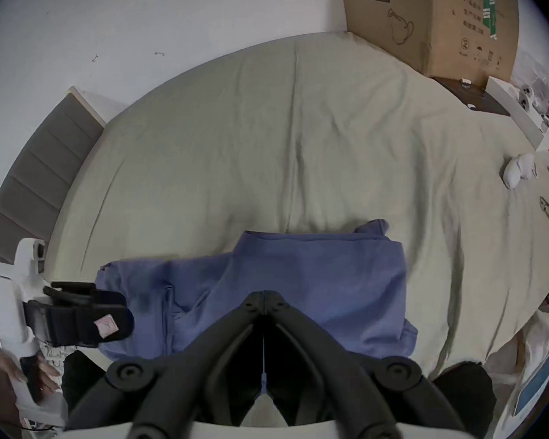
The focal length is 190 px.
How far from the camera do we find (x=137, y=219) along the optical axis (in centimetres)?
30.3

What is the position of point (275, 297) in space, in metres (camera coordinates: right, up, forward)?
(0.001, -0.039, 0.093)

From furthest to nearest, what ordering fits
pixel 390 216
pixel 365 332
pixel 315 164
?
1. pixel 315 164
2. pixel 390 216
3. pixel 365 332

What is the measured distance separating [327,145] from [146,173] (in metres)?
0.377

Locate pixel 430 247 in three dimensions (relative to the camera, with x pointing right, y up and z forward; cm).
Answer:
(18.3, -3.3, 17.7)

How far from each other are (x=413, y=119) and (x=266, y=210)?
1.024 ft

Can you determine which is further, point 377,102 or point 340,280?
point 377,102

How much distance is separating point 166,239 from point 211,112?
1.052 ft

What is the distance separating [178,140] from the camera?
0.381 metres

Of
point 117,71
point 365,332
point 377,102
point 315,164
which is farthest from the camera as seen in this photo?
point 117,71

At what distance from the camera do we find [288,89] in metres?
0.371

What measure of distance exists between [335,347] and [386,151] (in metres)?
0.279

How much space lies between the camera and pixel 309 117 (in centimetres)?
31.0

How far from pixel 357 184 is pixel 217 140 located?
264 millimetres

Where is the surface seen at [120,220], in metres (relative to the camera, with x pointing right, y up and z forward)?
(-0.318, -0.004, 0.316)

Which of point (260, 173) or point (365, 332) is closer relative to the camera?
point (365, 332)

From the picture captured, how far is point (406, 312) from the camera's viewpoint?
0.519 ft

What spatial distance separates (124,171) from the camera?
0.402 meters

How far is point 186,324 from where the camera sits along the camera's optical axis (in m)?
0.190

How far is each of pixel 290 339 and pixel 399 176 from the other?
0.251m

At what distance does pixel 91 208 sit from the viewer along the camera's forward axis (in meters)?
0.383

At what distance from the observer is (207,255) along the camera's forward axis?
23.8 cm

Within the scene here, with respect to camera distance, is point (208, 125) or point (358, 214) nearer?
point (358, 214)
